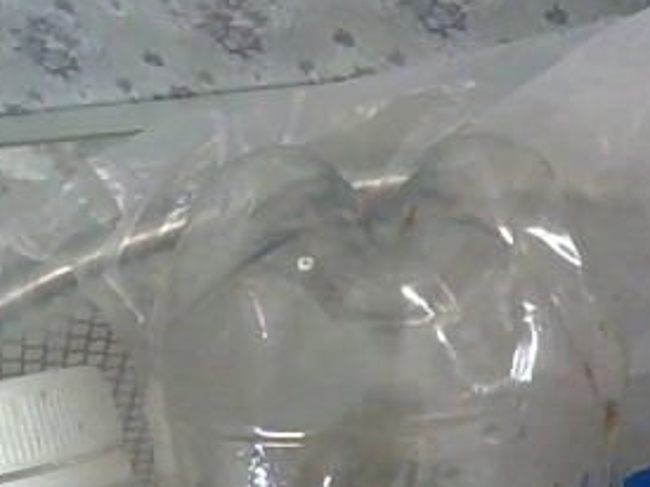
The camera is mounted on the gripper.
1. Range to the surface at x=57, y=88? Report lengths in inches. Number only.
23.4
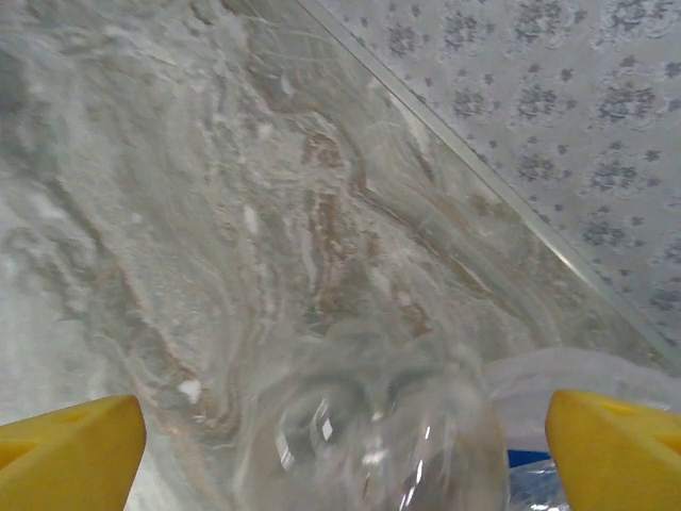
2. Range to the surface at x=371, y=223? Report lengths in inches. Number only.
18.8
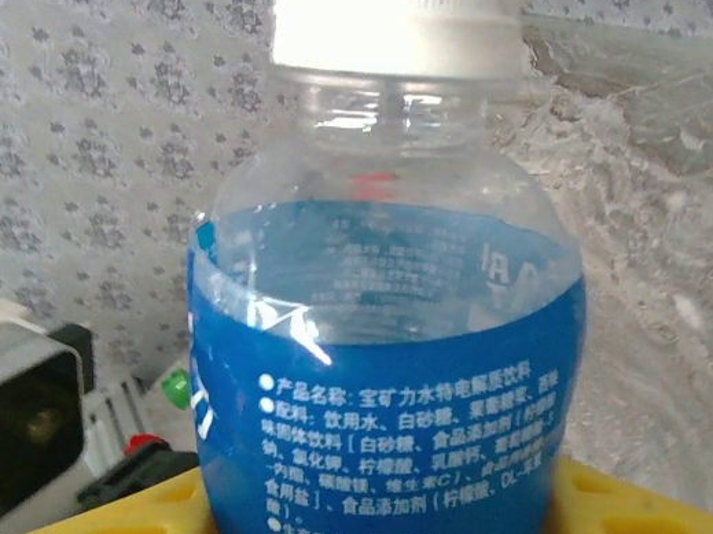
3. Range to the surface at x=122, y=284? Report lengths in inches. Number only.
26.4
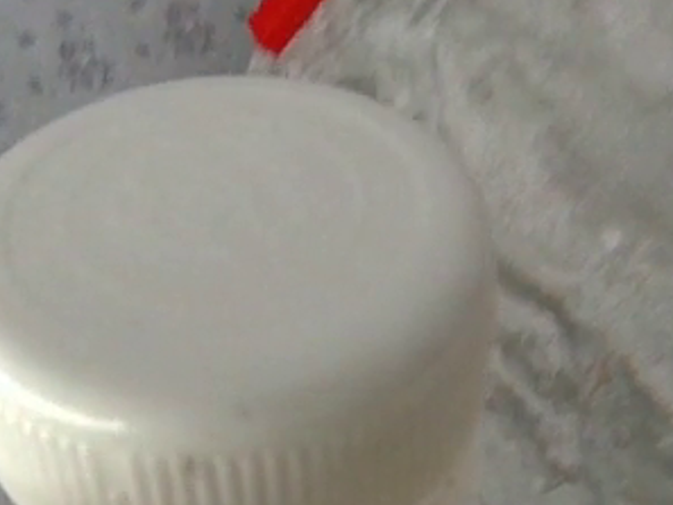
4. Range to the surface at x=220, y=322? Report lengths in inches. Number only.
2.5
